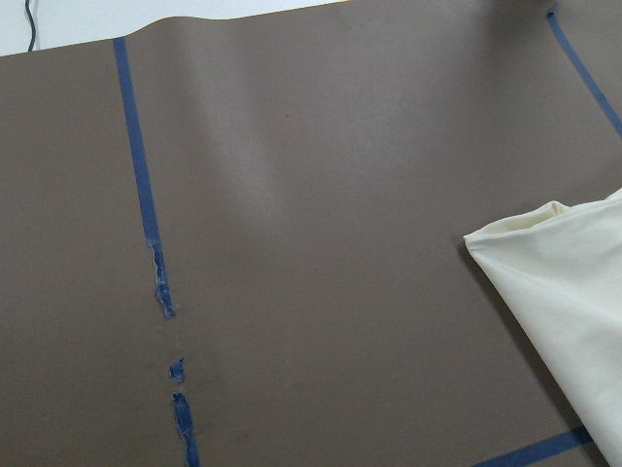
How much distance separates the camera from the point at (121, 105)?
The z-distance from the camera to the point at (121, 105) is 36.7 cm.
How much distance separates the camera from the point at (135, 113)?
The z-distance from the camera to the point at (135, 113) is 36.4 cm.
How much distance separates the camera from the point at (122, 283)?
The z-distance from the camera to the point at (122, 283) is 30.8 cm.
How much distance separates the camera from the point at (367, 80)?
The z-distance from the camera to the point at (367, 80) is 39.4 cm.
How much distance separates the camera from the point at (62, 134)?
The z-distance from the camera to the point at (62, 134) is 35.2 cm.
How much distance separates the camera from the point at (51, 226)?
The z-distance from the camera to the point at (51, 226) is 32.1 cm.
